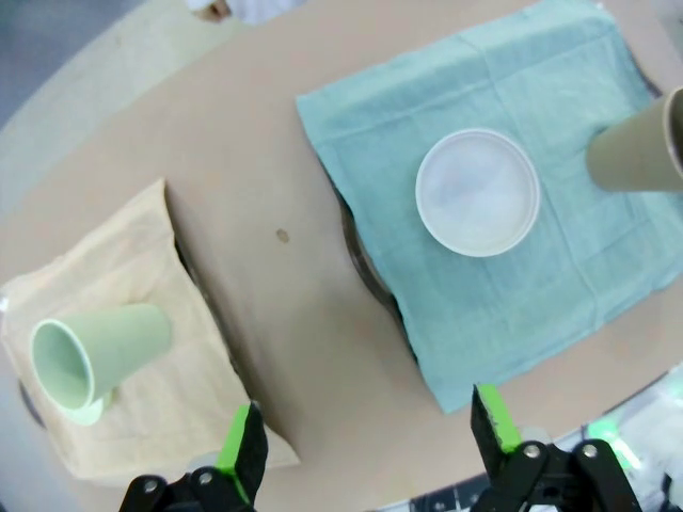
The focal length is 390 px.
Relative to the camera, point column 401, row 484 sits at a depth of 43.5 centimeters.
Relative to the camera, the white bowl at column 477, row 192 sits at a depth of 35.9 centimeters.
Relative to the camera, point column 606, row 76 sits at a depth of 31.8 centimeters.
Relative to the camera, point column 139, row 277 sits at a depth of 39.1 centimeters.
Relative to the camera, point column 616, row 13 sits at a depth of 30.2 centimeters.
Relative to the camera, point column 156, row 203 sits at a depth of 38.9 centimeters.
